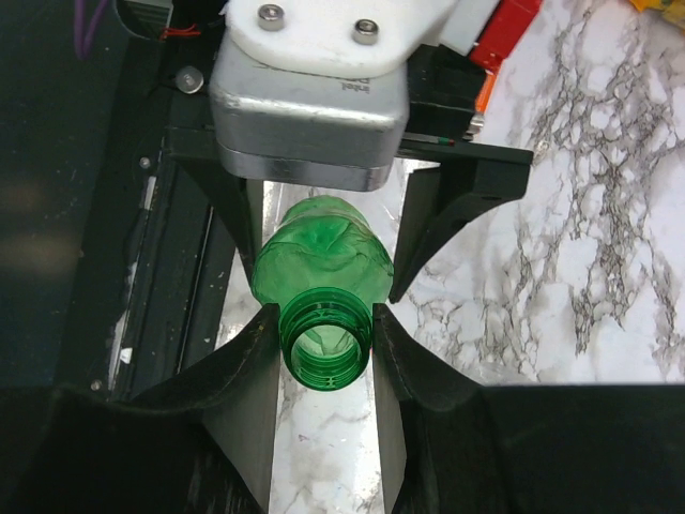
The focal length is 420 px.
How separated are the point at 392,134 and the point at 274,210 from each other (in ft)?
1.216

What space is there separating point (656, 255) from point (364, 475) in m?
0.389

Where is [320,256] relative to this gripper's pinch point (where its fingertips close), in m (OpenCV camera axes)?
(-0.004, -0.021, 0.016)

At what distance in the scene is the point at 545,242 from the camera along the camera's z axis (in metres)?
0.447

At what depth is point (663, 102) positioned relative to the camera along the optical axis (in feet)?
1.493

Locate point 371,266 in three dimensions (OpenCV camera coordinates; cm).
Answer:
(1.1, 0.3, 17.0)

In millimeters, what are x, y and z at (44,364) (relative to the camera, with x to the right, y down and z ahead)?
(-316, 111, 436)

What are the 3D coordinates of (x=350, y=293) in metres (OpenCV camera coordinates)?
(0.002, 0.012, 0.146)

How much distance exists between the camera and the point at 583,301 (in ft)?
1.454

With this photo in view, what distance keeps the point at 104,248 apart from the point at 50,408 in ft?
1.533

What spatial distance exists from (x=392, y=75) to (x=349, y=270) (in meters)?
0.086

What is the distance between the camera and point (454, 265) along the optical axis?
0.445 m

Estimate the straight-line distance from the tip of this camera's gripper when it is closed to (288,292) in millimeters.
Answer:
18

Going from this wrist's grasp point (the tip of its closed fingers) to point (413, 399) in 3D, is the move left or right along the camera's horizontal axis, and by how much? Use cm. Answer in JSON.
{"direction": "right", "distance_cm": 1.7}

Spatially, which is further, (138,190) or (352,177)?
(138,190)

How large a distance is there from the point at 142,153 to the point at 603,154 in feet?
1.633

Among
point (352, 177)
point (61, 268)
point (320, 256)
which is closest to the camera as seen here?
point (352, 177)

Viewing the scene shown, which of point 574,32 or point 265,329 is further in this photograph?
point 574,32

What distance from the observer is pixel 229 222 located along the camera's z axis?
191mm

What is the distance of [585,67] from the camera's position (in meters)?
0.457

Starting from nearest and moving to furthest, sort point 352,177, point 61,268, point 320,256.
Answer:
point 352,177 → point 320,256 → point 61,268

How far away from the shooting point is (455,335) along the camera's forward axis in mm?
441

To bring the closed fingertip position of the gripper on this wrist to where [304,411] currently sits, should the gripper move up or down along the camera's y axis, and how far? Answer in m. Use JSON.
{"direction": "down", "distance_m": 0.139}

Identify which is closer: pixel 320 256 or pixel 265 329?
pixel 265 329

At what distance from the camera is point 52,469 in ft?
0.122

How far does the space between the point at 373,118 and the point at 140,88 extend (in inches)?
18.16

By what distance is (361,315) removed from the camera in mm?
141
